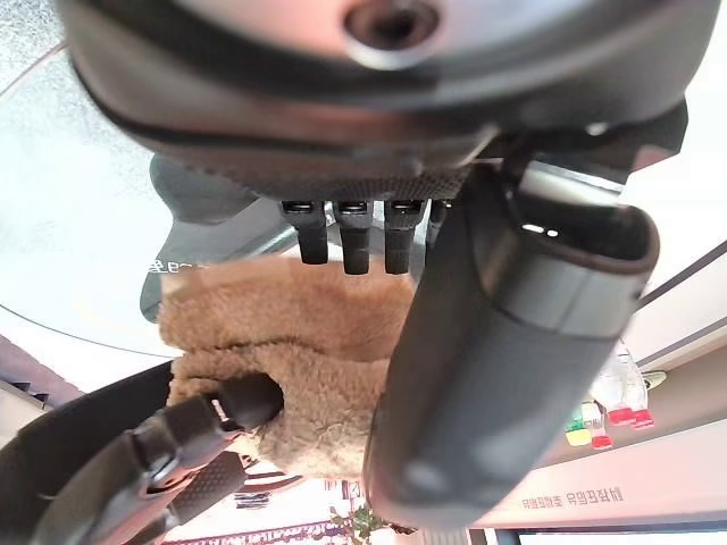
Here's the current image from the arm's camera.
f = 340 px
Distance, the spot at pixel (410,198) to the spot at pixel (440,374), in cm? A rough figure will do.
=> roughly 5 centimetres
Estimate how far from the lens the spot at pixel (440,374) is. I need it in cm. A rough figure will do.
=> roughly 7 centimetres
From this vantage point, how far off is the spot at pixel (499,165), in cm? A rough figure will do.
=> roughly 7 centimetres
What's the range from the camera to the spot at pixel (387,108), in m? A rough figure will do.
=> roughly 0.05 metres
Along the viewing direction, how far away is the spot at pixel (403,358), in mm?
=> roughly 83 millimetres
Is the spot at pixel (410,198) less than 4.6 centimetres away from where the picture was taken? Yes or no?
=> no
